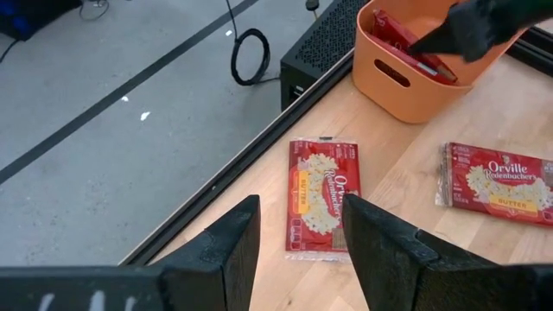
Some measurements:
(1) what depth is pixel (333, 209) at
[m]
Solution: 0.38 metres
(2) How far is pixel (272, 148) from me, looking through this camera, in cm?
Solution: 44 centimetres
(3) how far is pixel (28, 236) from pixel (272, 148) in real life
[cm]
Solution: 139 centimetres
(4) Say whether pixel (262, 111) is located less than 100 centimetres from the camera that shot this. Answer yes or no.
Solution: no
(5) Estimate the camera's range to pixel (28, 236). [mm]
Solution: 1222 millimetres
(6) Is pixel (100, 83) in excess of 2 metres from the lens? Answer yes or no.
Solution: no
